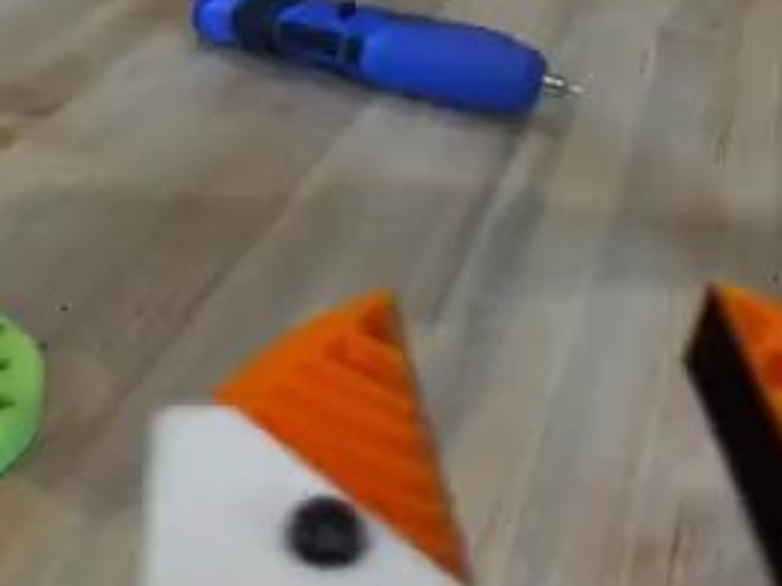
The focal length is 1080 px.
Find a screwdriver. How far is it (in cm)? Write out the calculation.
Location: (457, 63)
Opposite edges: (192, 12), (576, 89)
Size in the image = √((576 − 192)² + (89 − 12)²) = 392 px
Actual size ≈ 23.6 cm
Distance from the camera = focal length × actual size / size in the image = 1080 × 23.6 / 392 = 65.0 cm
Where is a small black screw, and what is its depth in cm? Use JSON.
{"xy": [324, 522], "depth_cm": 11.3}
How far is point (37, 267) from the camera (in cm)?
46.1
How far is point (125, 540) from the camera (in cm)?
35.2
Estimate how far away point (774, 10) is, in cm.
82.0
